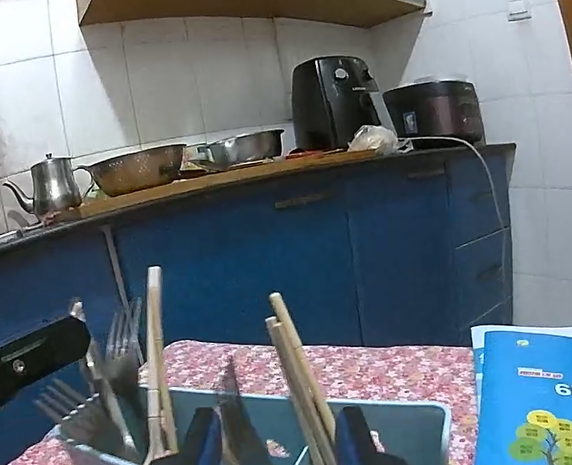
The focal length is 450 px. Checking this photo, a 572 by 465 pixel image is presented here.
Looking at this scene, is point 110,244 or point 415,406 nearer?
point 415,406

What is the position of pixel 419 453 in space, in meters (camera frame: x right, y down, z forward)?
(0.060, 0.096, 0.172)

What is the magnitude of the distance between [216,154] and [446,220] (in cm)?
61.9

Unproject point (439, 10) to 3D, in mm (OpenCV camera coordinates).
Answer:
(540, -817, 1390)

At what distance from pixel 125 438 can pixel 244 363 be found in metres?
0.28

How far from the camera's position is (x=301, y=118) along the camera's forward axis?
1241 millimetres

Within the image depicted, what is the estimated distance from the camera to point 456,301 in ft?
3.83

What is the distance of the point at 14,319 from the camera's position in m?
0.54

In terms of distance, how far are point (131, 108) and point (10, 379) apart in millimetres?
1128

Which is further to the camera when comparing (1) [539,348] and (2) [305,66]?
(2) [305,66]

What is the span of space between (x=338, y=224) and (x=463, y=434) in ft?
2.03

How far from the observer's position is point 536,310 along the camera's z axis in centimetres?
134.5

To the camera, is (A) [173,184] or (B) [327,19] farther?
(B) [327,19]

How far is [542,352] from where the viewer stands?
0.38m

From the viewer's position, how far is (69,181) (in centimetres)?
96.2

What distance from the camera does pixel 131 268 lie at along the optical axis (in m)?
0.64

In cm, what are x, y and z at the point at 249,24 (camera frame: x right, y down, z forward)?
(-11.2, -68.6, 134.2)

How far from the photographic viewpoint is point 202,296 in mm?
715

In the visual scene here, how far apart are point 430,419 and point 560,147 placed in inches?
52.64

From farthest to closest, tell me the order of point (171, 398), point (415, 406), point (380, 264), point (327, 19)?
point (327, 19)
point (380, 264)
point (171, 398)
point (415, 406)

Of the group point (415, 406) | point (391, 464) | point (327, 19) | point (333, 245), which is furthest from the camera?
point (327, 19)

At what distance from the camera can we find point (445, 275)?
1.12m

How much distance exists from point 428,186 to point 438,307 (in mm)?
320
